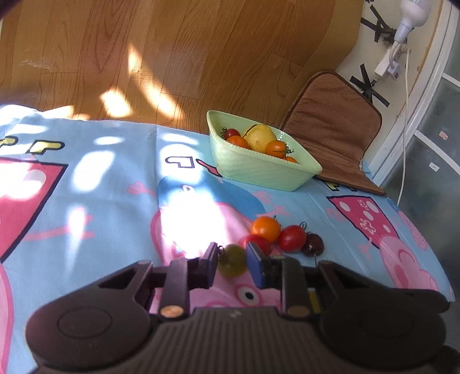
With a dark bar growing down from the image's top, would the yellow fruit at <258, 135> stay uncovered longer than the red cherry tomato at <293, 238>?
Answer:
no
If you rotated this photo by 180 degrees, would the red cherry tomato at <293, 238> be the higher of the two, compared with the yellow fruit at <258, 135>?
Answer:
yes
